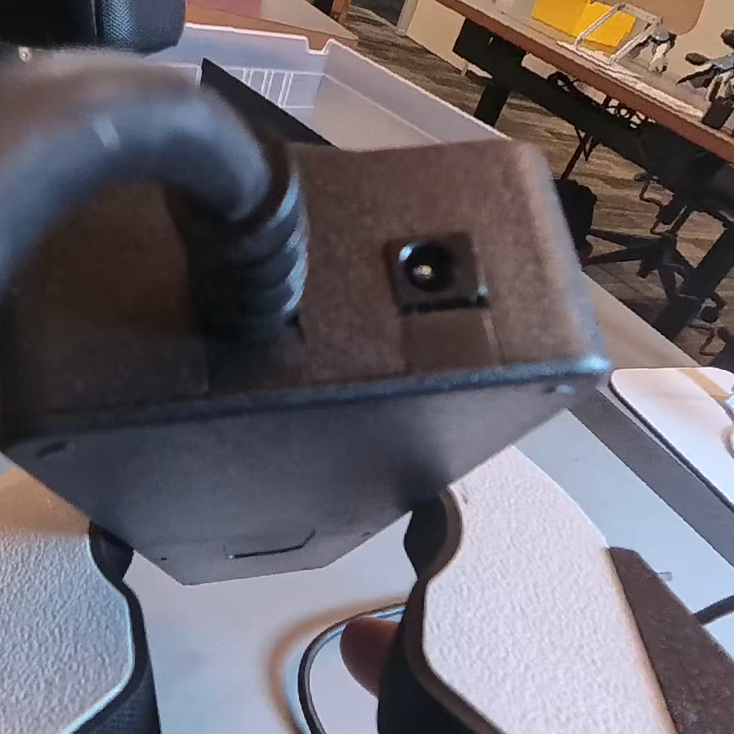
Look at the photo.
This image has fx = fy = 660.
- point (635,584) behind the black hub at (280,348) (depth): 0.03 m
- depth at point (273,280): 0.05 m
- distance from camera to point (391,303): 0.06 m
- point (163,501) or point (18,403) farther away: point (163,501)
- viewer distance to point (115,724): 0.06 m
